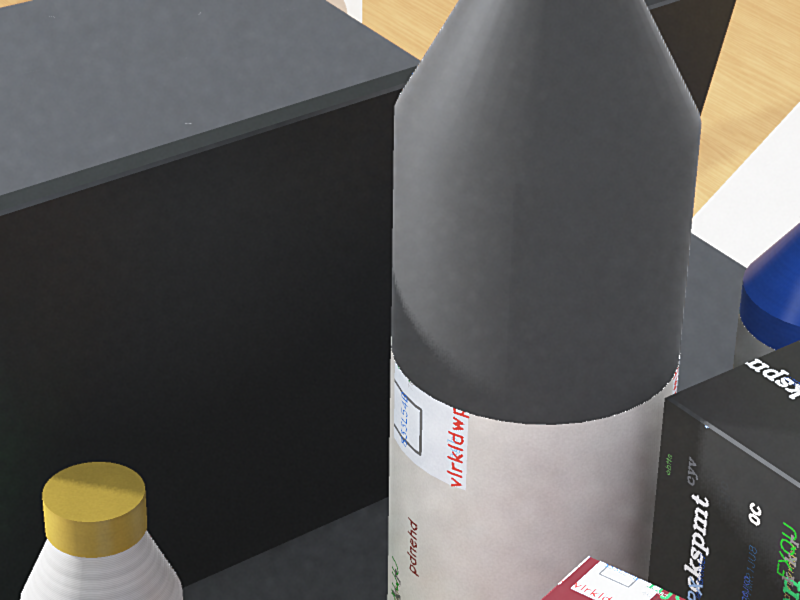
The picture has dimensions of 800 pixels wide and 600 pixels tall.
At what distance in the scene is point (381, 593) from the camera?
0.792m

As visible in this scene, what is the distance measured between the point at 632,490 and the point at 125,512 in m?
0.151

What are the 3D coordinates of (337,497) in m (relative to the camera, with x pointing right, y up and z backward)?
(-0.024, -0.076, -0.819)

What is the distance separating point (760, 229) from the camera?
5.804ft

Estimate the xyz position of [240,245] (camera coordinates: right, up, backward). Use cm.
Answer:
(-5.1, 1.8, -68.5)

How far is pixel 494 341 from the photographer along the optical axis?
1.974ft

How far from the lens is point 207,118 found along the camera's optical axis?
3.720 ft

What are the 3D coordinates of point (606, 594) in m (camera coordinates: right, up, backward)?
(0.052, -0.074, -0.538)

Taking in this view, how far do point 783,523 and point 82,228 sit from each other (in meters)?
0.221

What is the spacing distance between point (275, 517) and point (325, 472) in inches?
0.99

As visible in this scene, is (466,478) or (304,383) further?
(304,383)

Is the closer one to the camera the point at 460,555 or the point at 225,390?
the point at 460,555

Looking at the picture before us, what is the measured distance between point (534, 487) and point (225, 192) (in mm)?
135

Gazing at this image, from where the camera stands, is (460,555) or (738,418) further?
(460,555)

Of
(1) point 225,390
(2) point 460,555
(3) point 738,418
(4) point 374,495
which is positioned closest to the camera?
(3) point 738,418

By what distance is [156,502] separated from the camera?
29.38 inches

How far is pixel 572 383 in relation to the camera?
0.607 meters

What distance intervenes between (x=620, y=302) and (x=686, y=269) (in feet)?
0.112

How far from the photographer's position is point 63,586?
0.626 meters

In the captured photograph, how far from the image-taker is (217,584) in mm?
795

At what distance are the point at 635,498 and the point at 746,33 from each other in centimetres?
269.6

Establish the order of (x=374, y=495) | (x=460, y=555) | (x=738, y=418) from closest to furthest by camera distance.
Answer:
(x=738, y=418)
(x=460, y=555)
(x=374, y=495)

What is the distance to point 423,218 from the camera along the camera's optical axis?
599mm
